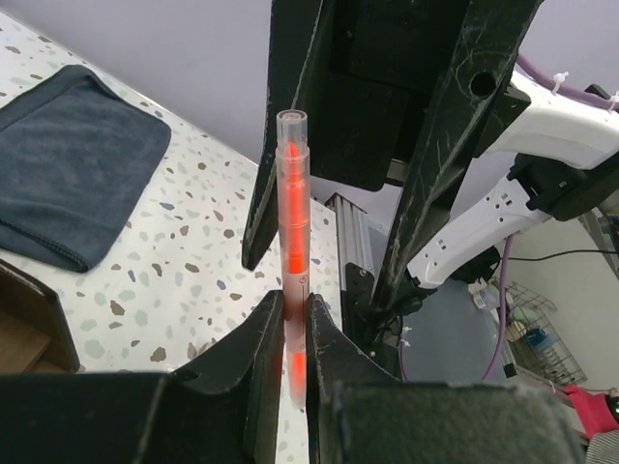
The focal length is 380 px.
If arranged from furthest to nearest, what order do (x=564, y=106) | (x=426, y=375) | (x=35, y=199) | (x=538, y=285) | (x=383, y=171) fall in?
(x=538, y=285)
(x=426, y=375)
(x=35, y=199)
(x=564, y=106)
(x=383, y=171)

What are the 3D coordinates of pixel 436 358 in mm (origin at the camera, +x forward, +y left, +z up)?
(747, -241, -245)

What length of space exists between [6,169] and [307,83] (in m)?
0.43

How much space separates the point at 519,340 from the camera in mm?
2024

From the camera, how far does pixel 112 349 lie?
0.39 m

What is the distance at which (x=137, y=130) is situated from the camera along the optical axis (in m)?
0.57

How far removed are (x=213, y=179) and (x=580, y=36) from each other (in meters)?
0.65

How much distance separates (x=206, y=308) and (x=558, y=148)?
43.4 centimetres

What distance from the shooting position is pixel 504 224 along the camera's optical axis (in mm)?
468

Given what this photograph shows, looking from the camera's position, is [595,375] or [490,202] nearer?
[490,202]

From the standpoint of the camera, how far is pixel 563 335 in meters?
2.21

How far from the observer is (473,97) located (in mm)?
126

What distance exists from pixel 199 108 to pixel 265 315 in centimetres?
68.4

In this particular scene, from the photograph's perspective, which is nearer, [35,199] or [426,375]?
[35,199]

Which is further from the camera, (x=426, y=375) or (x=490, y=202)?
(x=426, y=375)

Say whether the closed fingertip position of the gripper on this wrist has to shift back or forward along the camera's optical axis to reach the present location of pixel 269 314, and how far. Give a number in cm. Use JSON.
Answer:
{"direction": "back", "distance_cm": 3.5}

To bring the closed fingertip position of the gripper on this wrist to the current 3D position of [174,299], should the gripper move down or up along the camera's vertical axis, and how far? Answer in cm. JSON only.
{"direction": "down", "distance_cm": 5.5}

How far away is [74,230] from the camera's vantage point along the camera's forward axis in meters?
0.42

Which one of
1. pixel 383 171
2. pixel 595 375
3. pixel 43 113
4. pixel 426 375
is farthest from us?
pixel 595 375

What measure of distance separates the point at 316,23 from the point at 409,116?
0.06 m

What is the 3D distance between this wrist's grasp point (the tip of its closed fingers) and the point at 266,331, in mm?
48

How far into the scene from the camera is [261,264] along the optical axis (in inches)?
23.48

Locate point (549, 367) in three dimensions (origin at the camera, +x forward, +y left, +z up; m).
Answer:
(2.061, -1.294, -0.734)

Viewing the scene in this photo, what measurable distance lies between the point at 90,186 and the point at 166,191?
108 millimetres

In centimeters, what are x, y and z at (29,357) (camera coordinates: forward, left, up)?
(26.7, 20.5, -8.8)

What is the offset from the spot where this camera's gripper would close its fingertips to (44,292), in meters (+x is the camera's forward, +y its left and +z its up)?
(0.107, 0.177, -0.015)

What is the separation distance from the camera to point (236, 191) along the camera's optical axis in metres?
0.66
